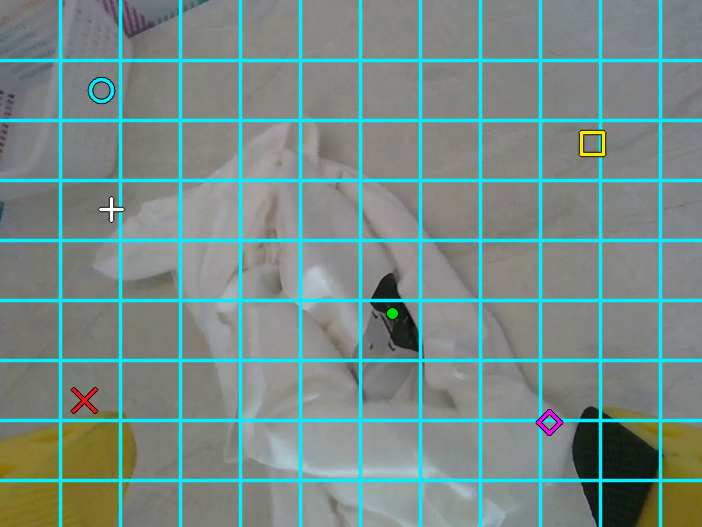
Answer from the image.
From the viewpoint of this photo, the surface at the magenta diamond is 26 centimeters away.
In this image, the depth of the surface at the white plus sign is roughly 54 centimeters.
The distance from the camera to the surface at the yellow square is 29 centimeters.
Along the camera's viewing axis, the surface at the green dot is 30 centimeters out.
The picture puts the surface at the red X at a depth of 50 centimeters.
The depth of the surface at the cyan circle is 52 centimeters.
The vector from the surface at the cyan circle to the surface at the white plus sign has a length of 14 centimeters.
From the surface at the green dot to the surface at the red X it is 40 centimeters.
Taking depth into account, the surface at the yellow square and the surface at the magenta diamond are 18 centimeters apart.
